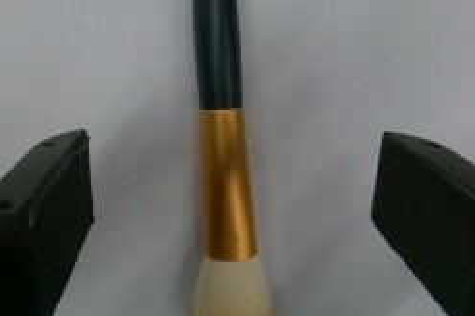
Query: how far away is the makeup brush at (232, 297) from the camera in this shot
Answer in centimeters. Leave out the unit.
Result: 12.5
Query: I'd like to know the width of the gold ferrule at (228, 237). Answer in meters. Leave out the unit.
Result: 0.014
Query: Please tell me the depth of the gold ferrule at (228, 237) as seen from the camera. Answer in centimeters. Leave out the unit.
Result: 12.6
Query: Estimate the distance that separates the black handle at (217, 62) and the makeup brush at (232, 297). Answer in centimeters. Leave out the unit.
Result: 6.9
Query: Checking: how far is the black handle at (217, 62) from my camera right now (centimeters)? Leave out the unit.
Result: 11.7
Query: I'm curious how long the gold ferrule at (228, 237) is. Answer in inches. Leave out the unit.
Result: 1.8
